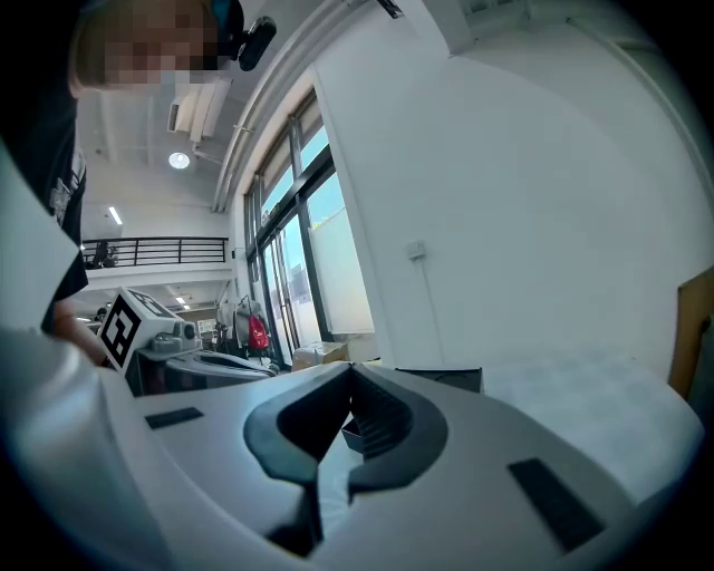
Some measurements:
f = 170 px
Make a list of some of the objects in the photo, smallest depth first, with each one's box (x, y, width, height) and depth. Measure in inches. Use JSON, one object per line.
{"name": "cardboard box", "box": [292, 341, 57, 30], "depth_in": 49.6}
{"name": "red bag", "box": [249, 316, 21, 34], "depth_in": 93.2}

